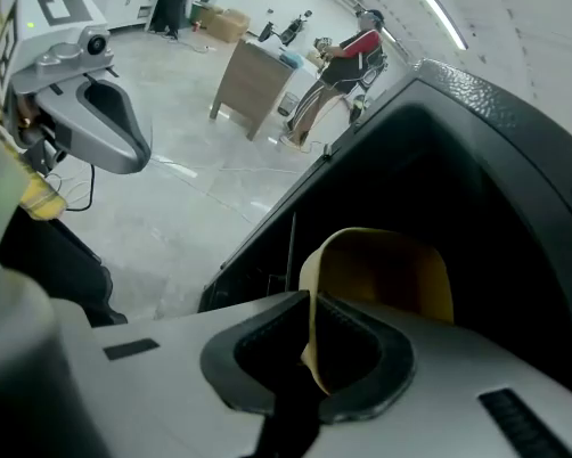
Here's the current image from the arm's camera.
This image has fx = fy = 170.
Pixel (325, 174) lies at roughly 135 millimeters from the camera.
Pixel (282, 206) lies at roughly 198 millimeters from the camera.
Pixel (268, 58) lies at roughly 876 millimeters from the camera.
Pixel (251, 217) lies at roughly 1182 millimeters from the camera.
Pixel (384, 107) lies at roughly 89 millimeters from the camera.
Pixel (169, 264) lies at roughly 820 millimeters from the camera.
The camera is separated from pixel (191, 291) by 829 millimeters.
